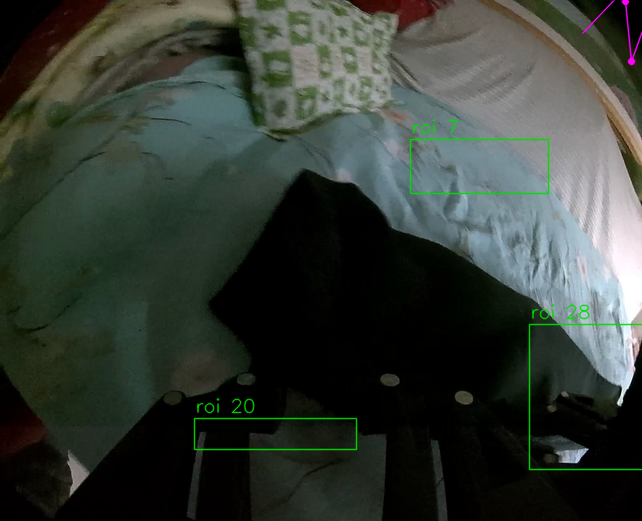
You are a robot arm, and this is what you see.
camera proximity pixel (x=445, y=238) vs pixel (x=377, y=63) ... pixel (x=445, y=238)
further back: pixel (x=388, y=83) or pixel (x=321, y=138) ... pixel (x=388, y=83)
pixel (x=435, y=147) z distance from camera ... 34.9 centimeters
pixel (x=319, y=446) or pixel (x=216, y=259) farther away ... pixel (x=216, y=259)
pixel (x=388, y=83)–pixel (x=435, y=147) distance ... 15.2 centimeters
